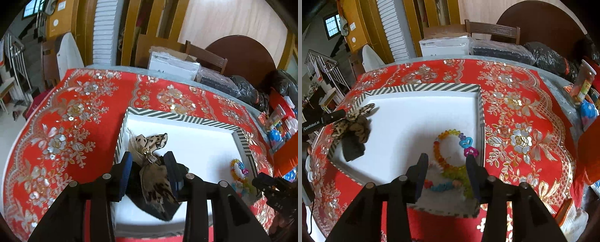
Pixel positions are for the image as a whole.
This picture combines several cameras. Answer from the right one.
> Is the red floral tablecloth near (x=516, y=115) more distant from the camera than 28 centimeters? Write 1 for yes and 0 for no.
0
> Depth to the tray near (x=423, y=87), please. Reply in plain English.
The tray near (x=423, y=87) lies at roughly 24.3 centimeters from the camera.
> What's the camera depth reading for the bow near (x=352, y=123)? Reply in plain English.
Along the camera's viewing axis, the bow near (x=352, y=123) is 18.6 centimeters out.
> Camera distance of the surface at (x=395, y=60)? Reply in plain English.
Seen from the camera, the surface at (x=395, y=60) lies at a depth of 95.6 centimeters.
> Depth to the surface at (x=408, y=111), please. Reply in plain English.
The estimated depth of the surface at (x=408, y=111) from the camera is 24.1 centimeters.
